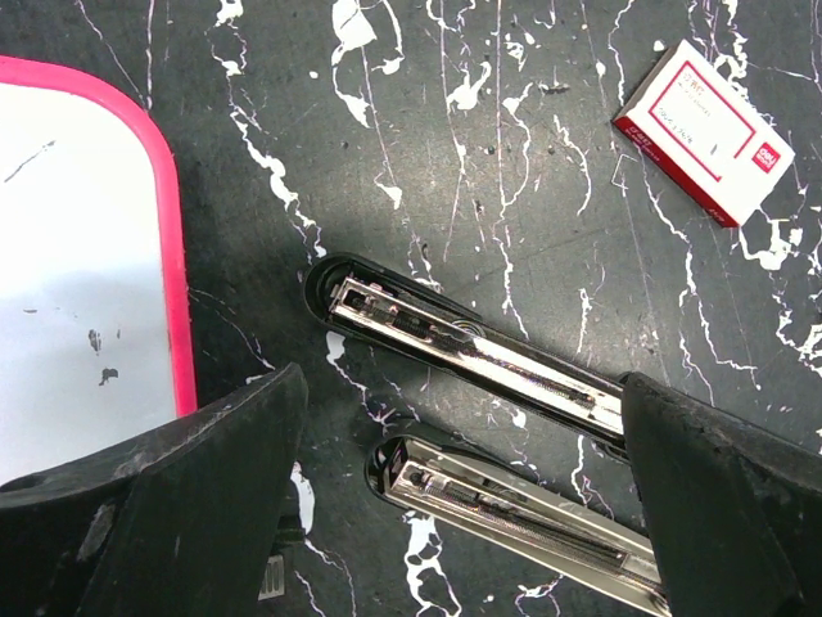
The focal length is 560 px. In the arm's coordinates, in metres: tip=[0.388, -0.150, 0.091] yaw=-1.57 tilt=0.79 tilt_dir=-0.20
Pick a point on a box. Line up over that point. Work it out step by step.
Box: pixel (687, 118)
Going straight down, the gripper lands at: (431, 346)
Error right in the picture ≈ 0.103 m
Error up in the picture ≈ 0.086 m
Picture right, in the arm's axes = (cos(yaw), sin(yaw)) = (cos(-1.57), sin(-1.57)) = (0.001, -1.000)
Picture up, in the arm's axes = (-sin(yaw), cos(yaw)) = (1.000, 0.001)
Move = error right · picture right + error up · picture up = 0.103 · (0.001, -1.000) + 0.086 · (1.000, 0.001) = (0.086, -0.103) m
New position = tip + move = (0.388, -0.150) + (0.086, -0.103) = (0.474, -0.253) m
Length of the move = √(0.086² + (-0.103)²) = 0.134 m
Already lined up (within 0.02 m)? 0.134 ≥ 0.02, so no
